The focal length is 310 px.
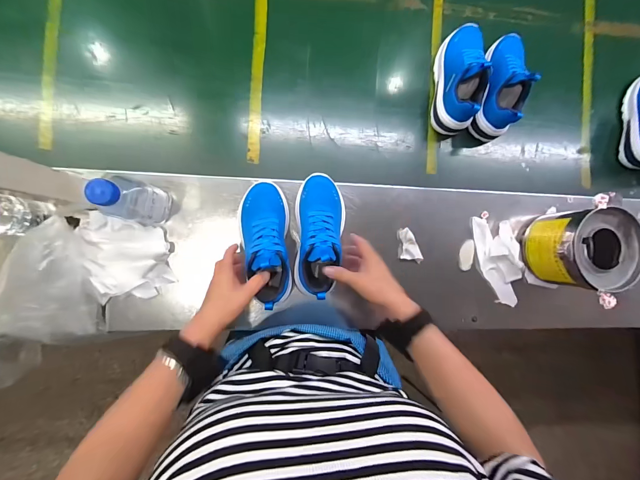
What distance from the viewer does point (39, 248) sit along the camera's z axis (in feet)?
1.402

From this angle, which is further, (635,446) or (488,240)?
(635,446)

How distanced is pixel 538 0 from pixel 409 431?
970 millimetres

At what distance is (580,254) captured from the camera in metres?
0.497

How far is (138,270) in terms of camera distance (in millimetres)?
495

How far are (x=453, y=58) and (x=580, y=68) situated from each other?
0.320 m

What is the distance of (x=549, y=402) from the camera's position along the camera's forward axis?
1.632 meters

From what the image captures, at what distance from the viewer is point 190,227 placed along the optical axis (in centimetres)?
53.8

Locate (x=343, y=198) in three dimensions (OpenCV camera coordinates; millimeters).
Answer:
(43, -74, 545)

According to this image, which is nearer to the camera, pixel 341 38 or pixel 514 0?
pixel 341 38

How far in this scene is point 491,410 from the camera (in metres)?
0.342

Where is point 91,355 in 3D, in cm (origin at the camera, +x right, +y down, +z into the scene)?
(-81.8, 41.3, 109.6)

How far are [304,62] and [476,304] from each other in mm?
572

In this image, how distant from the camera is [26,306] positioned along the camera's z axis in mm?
447

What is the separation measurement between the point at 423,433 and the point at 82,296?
0.523 meters

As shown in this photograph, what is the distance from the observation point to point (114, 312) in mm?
515

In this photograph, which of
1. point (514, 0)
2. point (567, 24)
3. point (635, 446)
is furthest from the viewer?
point (635, 446)

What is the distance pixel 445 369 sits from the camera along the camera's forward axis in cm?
37.7

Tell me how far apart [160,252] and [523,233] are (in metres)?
0.664

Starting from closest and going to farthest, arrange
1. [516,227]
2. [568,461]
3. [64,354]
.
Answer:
[516,227] → [64,354] → [568,461]

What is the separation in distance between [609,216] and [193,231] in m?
0.701

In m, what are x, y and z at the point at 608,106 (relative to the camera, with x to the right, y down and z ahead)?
(0.616, -0.286, 0.655)

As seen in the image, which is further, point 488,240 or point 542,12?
point 542,12
